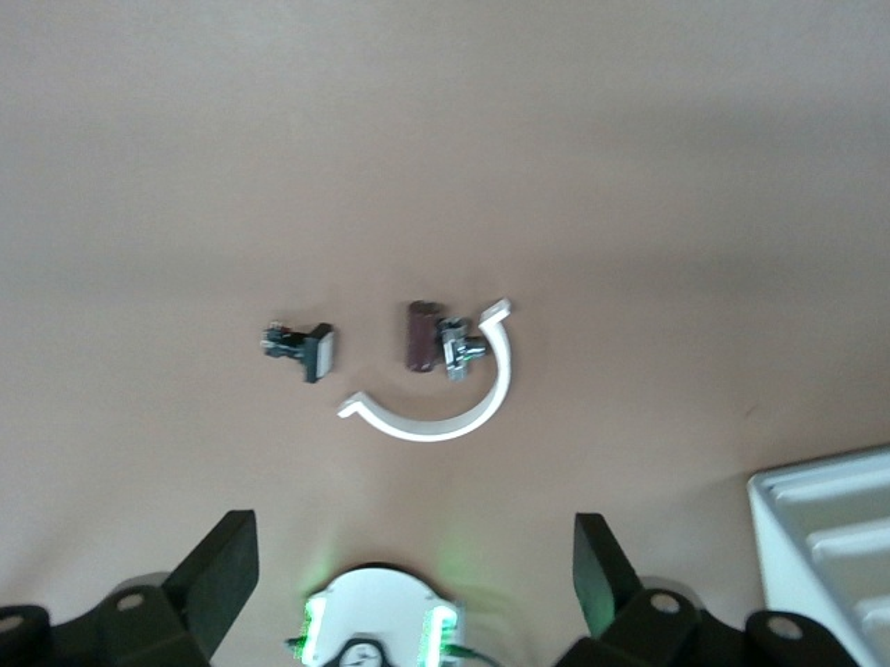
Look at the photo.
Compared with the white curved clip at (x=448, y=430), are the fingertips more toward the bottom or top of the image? bottom
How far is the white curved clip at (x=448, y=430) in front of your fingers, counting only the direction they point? 37.3 cm
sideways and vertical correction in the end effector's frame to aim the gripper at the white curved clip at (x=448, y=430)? right 0.9 cm / down 6.1 cm
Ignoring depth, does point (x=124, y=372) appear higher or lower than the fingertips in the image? higher
